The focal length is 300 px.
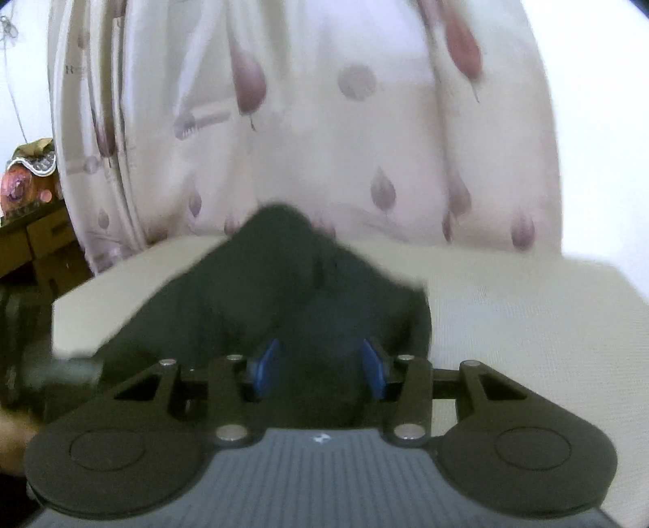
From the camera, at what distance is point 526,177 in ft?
1.46

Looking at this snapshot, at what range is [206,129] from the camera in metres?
0.67

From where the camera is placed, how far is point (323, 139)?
1.883ft

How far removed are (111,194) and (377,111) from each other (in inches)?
32.52

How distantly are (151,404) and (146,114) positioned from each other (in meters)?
0.87

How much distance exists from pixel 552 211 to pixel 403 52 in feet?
1.38

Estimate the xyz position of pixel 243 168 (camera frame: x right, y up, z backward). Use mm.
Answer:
(-183, 242, -683)

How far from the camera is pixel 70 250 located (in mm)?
906

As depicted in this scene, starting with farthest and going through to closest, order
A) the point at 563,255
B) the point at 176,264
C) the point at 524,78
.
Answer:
the point at 176,264 > the point at 563,255 > the point at 524,78

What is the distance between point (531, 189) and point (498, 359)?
0.36 meters

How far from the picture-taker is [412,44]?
17.12 inches

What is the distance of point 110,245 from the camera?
39.78 inches

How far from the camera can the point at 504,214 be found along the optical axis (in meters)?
0.49

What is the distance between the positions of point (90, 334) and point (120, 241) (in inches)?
28.76

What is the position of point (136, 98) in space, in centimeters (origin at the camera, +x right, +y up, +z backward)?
(-51.0, 47.7, -62.6)

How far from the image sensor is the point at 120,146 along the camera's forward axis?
694 millimetres

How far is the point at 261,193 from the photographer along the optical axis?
0.67 m

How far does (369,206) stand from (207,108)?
18.76 inches

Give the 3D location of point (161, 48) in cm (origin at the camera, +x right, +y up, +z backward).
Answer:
(-43.4, 60.7, -57.5)

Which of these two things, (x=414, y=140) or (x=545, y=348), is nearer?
(x=545, y=348)

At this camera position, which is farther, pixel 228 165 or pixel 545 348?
pixel 228 165

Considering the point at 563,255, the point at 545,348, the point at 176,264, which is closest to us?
the point at 545,348

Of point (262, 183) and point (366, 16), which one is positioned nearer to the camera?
point (366, 16)
